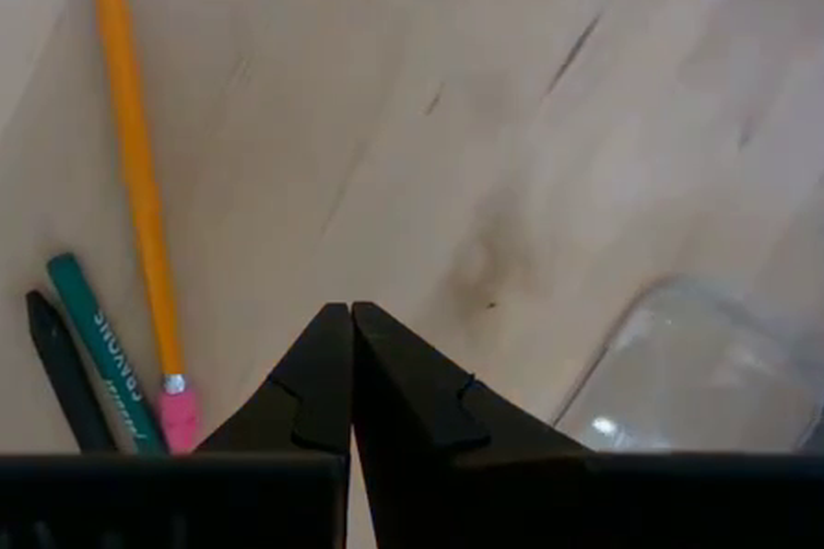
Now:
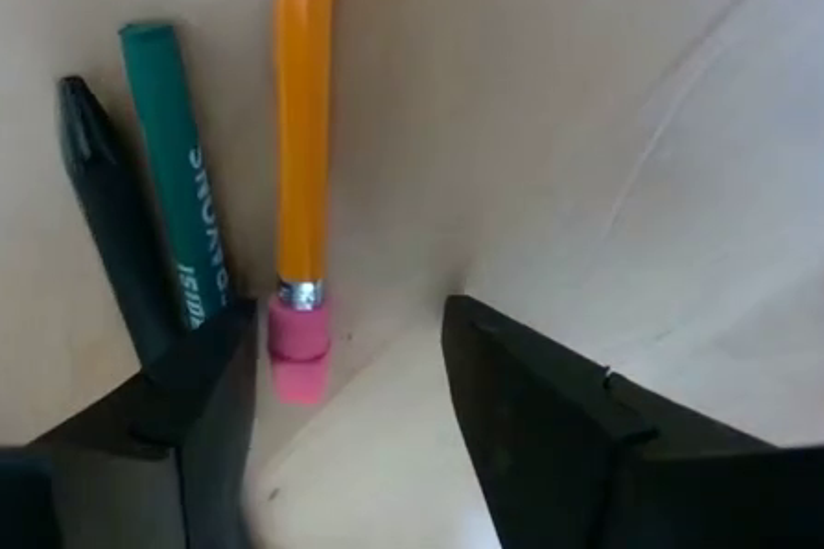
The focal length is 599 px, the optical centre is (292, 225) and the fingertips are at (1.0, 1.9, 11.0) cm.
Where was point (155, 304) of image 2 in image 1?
[91, 409]
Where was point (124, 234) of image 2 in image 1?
[66, 370]
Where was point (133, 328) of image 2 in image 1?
[76, 429]
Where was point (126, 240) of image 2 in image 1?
[68, 373]
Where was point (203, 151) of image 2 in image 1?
[103, 315]
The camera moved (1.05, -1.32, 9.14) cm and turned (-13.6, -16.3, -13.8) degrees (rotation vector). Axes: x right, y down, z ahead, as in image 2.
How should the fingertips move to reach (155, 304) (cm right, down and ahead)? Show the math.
Match in image 1: (91, 409)
Lens distortion: small
Without the rotation = (91, 409) rotated by (13.6, 16.3, 13.8) degrees = (253, 227)
Parallax in x = 253 − 155 = 98 px
Pixels from centre = 253 − 292 = -39 px
Depth = (focal length × move right − pixels from centre × move ahead) / parallax = (599 × 1.05 − (-39) × 9.14) / 98 = (628.95 − (-356.46)) / 98 = 985.41 / 98 = 10.1 cm
Right of the camera = (x − centre x) × depth / focal length = (155 − 292) × 10.1 / 599 = -2.3 cm
Down from the camera = (y − centre y) × depth / focal length = (304 − 225) × 10.1 / 599 = 1.3 cm
From the fingertips = (right, down, depth) − fingertips = (-2.3, 1.3, 10.1) − (1.0, 1.9, 11.0) = (-3.3, -0.6, -0.9) cm
Is that point where the fingertips would close? maybe
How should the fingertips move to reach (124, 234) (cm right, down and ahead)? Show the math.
Match in image 1: (66, 370)
Lens distortion: small
Without the rotation = (66, 370) rotated by (13.6, 16.3, 13.8) degrees = (239, 188)
Parallax in x = 239 − 124 = 115 px
Pixels from centre = 239 − 292 = -53 px
Depth = (focal length × move right − pixels from centre × move ahead) / parallax = (599 × 1.05 − (-53) × 9.14) / 115 = (628.95 − (-484.42)) / 115 = 1113.37 / 115 = 9.7 cm
Right of the camera = (x − centre x) × depth / focal length = (124 − 292) × 9.7 / 599 = -2.7 cm
Down from the camera = (y − centre y) × depth / focal length = (234 − 225) × 9.7 / 599 = 0.1 cm
From the fingertips = (right, down, depth) − fingertips = (-2.7, 0.1, 9.7) − (1.0, 1.9, 11.0) = (-3.7, -1.8, -1.3) cm
Is that point where the fingertips would close? no
